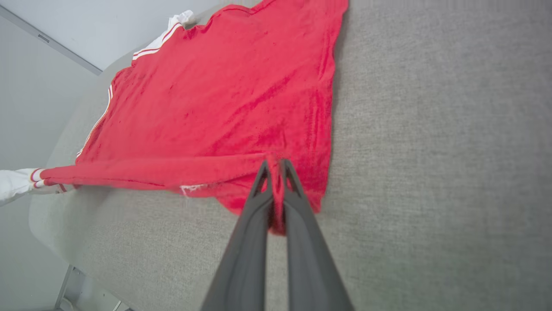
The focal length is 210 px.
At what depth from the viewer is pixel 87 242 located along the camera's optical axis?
275 millimetres

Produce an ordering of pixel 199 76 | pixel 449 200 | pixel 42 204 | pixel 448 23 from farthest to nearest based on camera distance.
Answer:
1. pixel 42 204
2. pixel 199 76
3. pixel 448 23
4. pixel 449 200

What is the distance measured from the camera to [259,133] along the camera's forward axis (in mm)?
185

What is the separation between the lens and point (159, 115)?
10.92 inches

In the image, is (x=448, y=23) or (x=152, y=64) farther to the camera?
(x=152, y=64)

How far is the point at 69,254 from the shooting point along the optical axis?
29.1cm

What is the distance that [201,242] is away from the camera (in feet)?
0.61

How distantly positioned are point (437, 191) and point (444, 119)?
0.153 feet

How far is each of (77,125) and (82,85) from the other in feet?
2.00

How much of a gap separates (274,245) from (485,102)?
16.6 centimetres

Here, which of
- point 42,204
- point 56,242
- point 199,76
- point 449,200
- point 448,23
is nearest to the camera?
point 449,200

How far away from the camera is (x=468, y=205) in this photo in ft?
0.37

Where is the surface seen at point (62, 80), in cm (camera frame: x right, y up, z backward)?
(-88.7, 29.8, -84.2)

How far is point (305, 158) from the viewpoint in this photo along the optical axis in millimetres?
158

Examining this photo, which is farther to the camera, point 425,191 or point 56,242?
point 56,242

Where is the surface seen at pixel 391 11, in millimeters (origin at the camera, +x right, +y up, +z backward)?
(103, 124, -182)

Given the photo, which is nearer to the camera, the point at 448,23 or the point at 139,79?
the point at 448,23

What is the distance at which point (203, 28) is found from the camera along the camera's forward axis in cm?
32.2

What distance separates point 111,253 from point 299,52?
1.025 feet

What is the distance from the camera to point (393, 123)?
0.14 metres

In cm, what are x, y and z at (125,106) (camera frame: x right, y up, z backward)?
(-24.9, 7.7, -34.7)

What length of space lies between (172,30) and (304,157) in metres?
0.35

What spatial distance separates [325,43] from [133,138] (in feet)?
0.89
